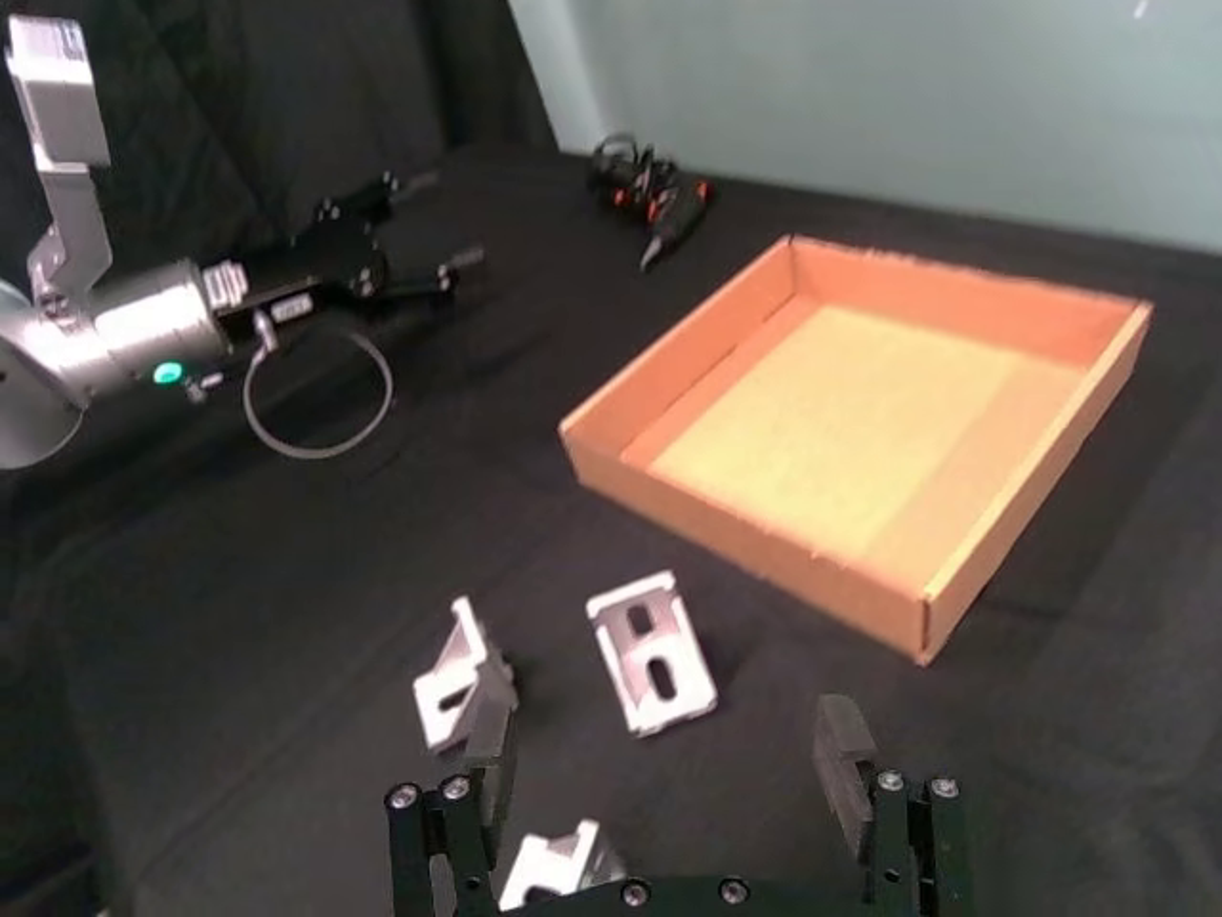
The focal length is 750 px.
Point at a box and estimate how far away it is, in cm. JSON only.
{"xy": [860, 421], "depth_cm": 38.8}
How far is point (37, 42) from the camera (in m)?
0.306
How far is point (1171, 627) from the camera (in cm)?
27.3
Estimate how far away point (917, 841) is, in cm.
12.9
